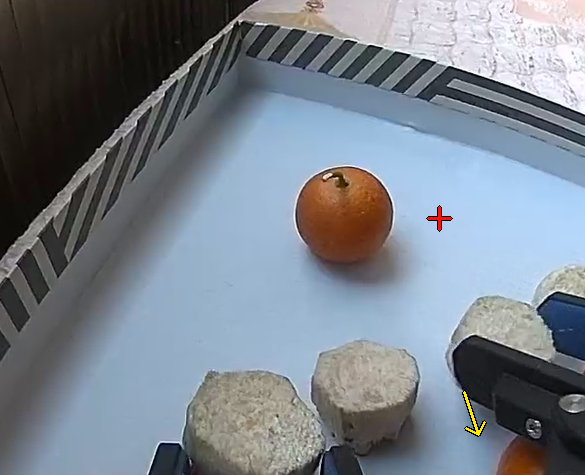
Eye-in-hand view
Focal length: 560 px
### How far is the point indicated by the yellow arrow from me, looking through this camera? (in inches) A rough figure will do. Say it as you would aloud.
six inches

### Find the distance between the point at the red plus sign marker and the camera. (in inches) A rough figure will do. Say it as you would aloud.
nine inches

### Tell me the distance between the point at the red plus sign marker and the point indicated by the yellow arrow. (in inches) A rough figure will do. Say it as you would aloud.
four inches

